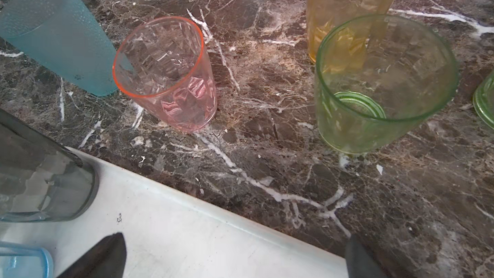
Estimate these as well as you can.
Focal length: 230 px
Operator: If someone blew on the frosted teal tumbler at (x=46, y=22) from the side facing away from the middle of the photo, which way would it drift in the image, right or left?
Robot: Right.
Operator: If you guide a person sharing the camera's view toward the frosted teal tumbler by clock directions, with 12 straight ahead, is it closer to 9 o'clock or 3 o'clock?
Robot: 9 o'clock.
